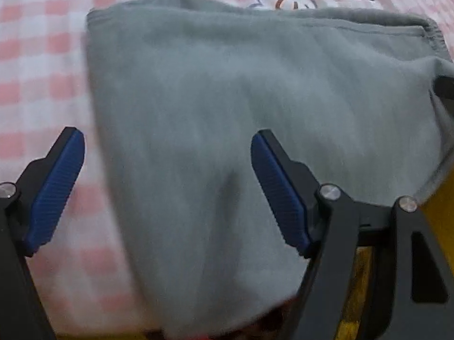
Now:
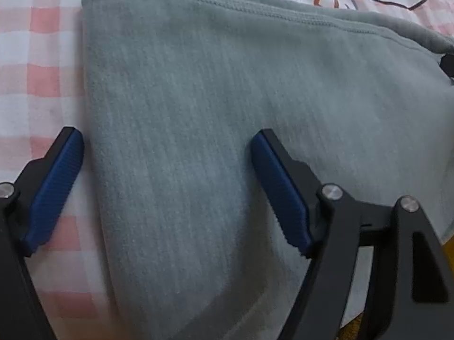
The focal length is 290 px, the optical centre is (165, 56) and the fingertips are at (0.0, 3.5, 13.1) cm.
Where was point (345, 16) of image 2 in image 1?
[303, 15]
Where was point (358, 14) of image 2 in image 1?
[312, 12]
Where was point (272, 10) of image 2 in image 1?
[238, 17]
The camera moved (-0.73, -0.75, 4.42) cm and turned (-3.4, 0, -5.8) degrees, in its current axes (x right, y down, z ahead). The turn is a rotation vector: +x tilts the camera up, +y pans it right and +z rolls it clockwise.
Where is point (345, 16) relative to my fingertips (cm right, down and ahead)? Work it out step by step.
Match in image 1: (303, 15)
Lens distortion: too large to triangulate
Depth ≈ 15.1 cm
Right of the camera ≈ 10.9 cm
Down from the camera ≈ -2.4 cm
From the fingertips = (right, down, depth) − fingertips = (10.9, -2.4, 15.1) − (0.0, 3.5, 13.1) = (10.9, -5.9, 2.0) cm
Between the fingers? no
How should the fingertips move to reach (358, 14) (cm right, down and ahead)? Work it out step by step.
Match in image 1: (312, 12)
Lens distortion: too large to triangulate
Depth ≈ 15.4 cm
Right of the camera ≈ 12.3 cm
Down from the camera ≈ -2.7 cm
From the fingertips = (right, down, depth) − fingertips = (12.3, -2.7, 15.4) − (0.0, 3.5, 13.1) = (12.3, -6.2, 2.3) cm
Between the fingers? no
